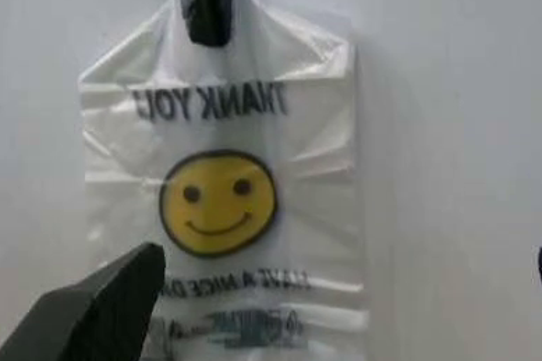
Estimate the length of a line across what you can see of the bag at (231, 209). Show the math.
Actual span ≈ 29.3 cm
Endpoints: (89, 217), (356, 203)
Span in pixels = √((356 − 89)² + (217 − 203)²) = 267 px
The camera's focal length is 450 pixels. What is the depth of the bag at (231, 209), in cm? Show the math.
Distance = focal length × actual span ÷ span in pixels = 450 × 29.3 ÷ 267 = 49.4 cm
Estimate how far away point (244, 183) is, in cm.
48.4
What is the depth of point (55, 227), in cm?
53.6
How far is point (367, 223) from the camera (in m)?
0.49
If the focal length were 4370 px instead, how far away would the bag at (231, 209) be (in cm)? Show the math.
Distance = focal length × actual span ÷ span in pixels = 4370 × 29.3 ÷ 267 = 479.6 cm
